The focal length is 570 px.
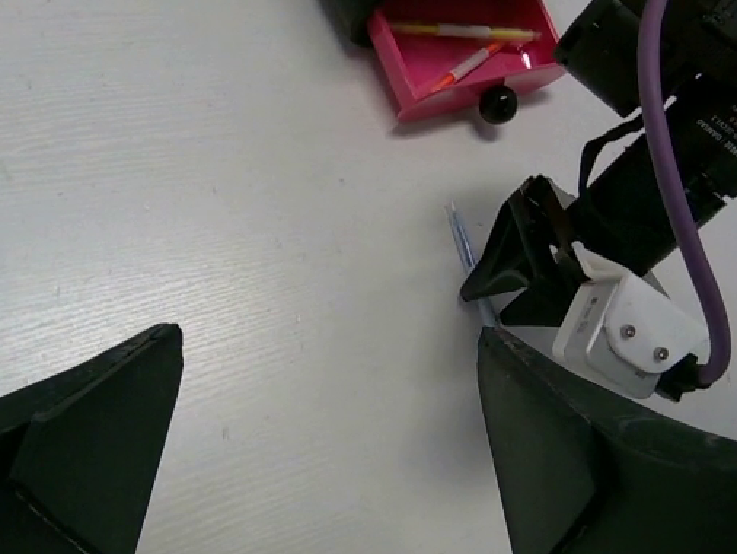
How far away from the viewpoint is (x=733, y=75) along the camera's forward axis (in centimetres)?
25.3

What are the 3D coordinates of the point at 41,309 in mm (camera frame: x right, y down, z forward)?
(-178, 18, 302)

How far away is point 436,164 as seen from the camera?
1.459 feet

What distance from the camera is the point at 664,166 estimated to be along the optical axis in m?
0.227

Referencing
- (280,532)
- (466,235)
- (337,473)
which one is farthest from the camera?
(466,235)

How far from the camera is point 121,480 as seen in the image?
0.110m

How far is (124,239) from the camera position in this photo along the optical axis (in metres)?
0.332

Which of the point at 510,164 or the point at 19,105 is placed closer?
the point at 19,105

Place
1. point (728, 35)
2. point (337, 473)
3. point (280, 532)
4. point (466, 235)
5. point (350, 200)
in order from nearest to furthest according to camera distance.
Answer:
point (728, 35), point (280, 532), point (337, 473), point (350, 200), point (466, 235)

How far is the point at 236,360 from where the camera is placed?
1.103 feet

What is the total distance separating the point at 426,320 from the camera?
1.302 feet

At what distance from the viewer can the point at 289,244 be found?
374 mm

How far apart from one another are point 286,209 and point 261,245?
0.032m

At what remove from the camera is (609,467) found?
75mm

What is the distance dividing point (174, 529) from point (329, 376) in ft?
0.398

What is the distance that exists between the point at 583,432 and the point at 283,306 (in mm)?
288

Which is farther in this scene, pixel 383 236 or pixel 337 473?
pixel 383 236

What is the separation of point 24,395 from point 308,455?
25.8 cm

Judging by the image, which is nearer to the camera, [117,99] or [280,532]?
[280,532]

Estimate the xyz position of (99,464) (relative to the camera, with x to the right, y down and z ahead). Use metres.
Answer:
(-0.049, 0.034, 0.101)

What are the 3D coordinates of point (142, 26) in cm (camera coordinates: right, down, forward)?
(-15.4, -17.0, 38.0)

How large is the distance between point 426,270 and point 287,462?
0.163m
